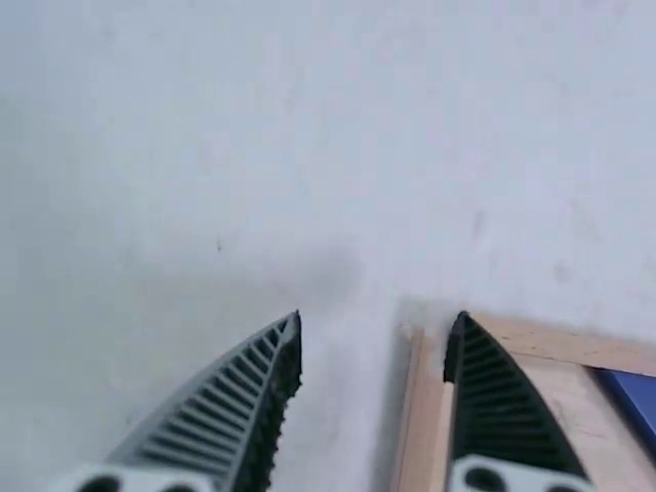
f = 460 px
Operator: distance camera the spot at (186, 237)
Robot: ~6.2 in.
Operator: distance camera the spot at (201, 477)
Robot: ~3.0 in.
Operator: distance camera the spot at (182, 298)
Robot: ~6.1 in.
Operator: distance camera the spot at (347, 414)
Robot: ~6.0 in.
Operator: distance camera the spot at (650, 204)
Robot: ~6.7 in.
